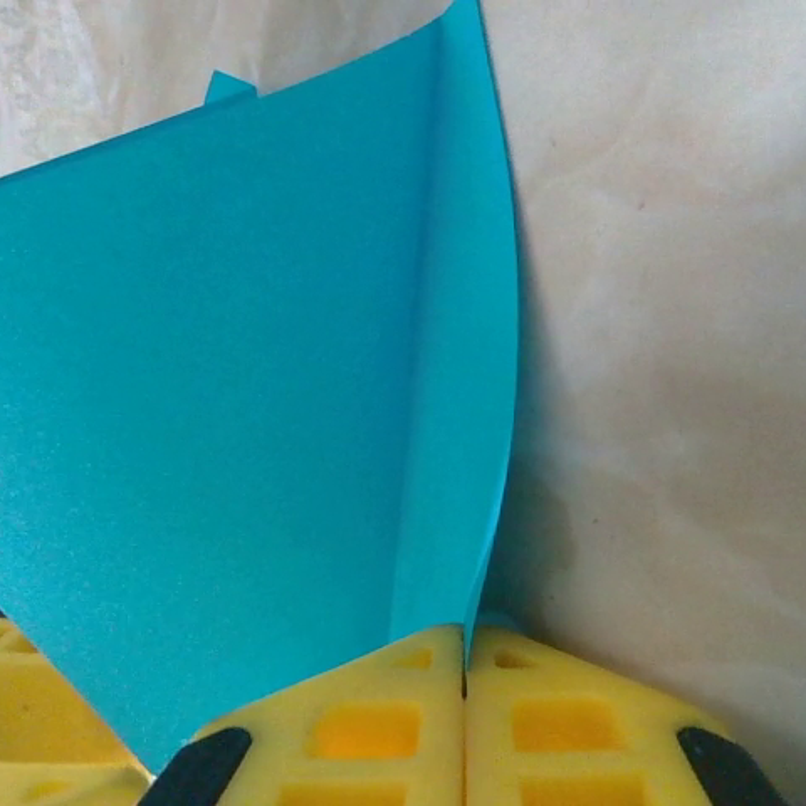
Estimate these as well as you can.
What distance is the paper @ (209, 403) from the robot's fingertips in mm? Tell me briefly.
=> The distance from the fingertips to the paper @ (209, 403) is 54 millimetres.
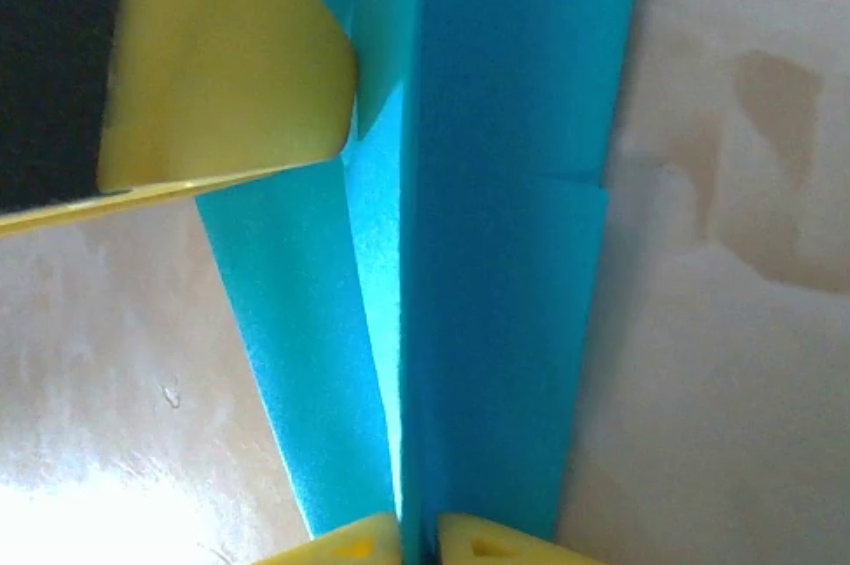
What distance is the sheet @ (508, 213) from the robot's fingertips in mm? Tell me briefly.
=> The distance from the fingertips to the sheet @ (508, 213) is 46 millimetres.
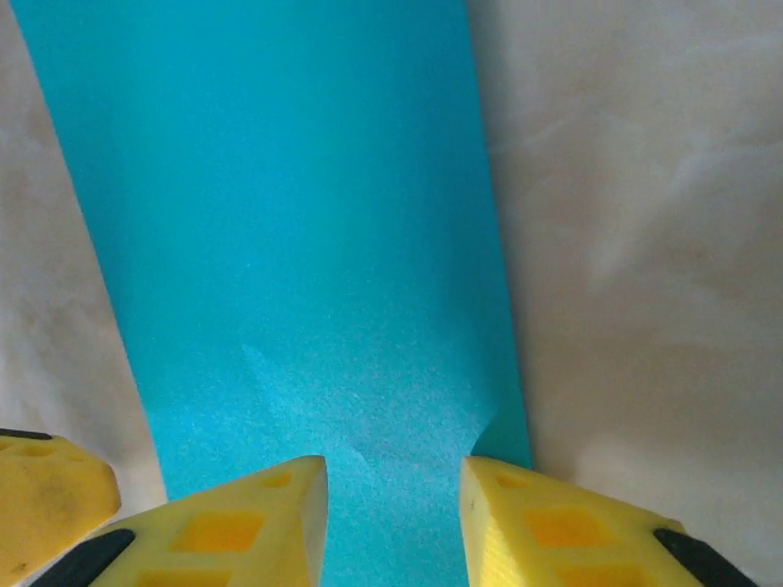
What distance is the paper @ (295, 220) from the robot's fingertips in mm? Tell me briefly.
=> The distance from the fingertips to the paper @ (295, 220) is 59 millimetres.
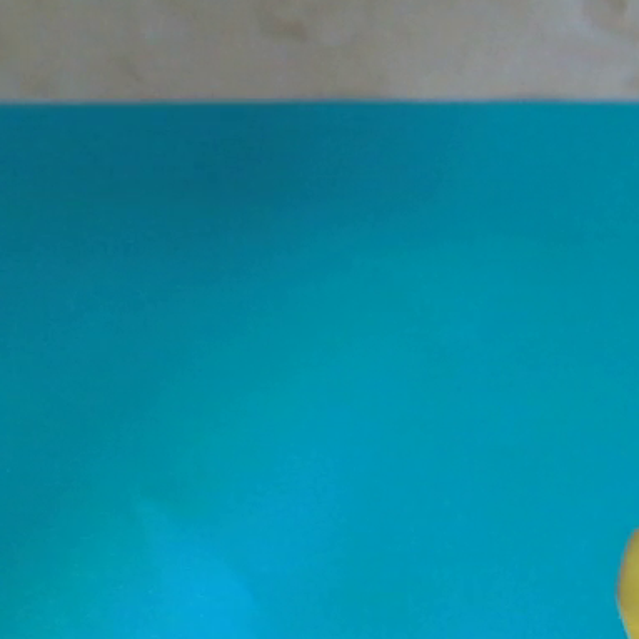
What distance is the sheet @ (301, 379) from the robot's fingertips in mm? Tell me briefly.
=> The distance from the fingertips to the sheet @ (301, 379) is 69 millimetres.
